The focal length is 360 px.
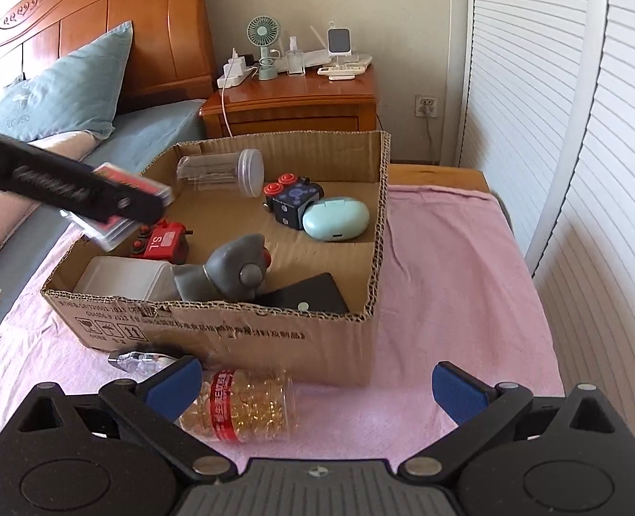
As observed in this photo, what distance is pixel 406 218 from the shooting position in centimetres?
35.5

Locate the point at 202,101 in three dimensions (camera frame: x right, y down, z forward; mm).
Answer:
(-349, -483, 987)

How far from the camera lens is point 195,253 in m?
0.32

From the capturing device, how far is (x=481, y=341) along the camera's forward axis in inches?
9.46

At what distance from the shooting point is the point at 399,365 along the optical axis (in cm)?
23.7

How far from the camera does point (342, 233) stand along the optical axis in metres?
0.30

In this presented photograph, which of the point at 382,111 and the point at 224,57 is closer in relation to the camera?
the point at 224,57

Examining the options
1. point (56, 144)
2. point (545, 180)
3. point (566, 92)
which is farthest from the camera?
point (56, 144)

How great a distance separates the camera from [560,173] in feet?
1.56

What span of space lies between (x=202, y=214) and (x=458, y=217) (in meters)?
0.27

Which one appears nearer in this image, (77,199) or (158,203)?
(77,199)

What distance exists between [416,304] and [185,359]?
20.1 centimetres

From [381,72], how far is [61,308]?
3.999ft

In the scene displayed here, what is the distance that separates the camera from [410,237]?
13.07 inches

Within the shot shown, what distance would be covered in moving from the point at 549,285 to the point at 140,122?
1111 mm

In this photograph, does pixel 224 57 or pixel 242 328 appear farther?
pixel 224 57

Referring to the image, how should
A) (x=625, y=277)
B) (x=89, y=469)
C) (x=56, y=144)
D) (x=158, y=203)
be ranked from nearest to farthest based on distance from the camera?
(x=89, y=469) → (x=158, y=203) → (x=625, y=277) → (x=56, y=144)

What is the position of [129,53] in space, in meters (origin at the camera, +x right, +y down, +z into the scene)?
(-0.611, -0.676, 0.915)

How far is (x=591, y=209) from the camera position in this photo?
397 millimetres

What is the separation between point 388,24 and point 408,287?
3.596ft

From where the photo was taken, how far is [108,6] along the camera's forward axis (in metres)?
0.84

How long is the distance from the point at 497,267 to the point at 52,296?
1.204 feet

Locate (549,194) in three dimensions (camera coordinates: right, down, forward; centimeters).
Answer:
(40.1, -11.5, 52.2)
